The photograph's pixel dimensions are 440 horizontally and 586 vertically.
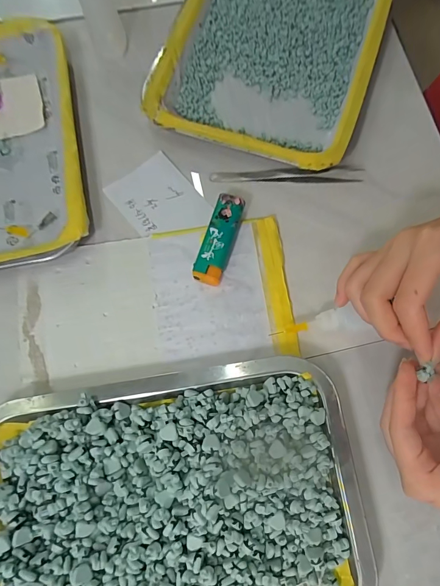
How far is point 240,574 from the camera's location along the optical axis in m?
0.193

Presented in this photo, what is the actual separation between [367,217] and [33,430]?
1.028ft

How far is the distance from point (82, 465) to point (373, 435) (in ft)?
0.696

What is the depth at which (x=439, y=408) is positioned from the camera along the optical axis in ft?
0.616

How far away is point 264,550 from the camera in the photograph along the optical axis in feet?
0.662

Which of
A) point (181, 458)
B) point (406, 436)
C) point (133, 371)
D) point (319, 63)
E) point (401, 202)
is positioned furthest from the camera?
point (319, 63)

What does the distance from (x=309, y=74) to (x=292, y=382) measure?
31.6 cm

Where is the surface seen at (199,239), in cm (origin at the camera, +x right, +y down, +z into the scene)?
(-1.3, -3.7, 33.4)

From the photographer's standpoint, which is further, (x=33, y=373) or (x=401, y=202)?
(x=401, y=202)

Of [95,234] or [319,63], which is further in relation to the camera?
[319,63]

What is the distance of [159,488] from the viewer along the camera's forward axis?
0.751 ft

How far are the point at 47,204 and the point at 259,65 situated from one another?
0.242 meters

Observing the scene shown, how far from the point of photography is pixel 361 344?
271 mm

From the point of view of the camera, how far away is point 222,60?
0.425 m

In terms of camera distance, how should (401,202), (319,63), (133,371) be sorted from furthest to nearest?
(319,63) > (401,202) > (133,371)

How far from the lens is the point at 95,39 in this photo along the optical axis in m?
0.460

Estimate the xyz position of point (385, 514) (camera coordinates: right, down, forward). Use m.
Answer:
(0.119, 0.160, 0.209)

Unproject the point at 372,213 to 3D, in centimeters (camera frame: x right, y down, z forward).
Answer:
(13.9, -6.5, 32.8)

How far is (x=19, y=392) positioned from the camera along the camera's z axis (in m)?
0.294

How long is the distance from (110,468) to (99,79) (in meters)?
0.375

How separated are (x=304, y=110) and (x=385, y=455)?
329 mm

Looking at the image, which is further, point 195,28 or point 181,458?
point 195,28

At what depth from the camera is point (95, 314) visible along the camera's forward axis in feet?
1.035
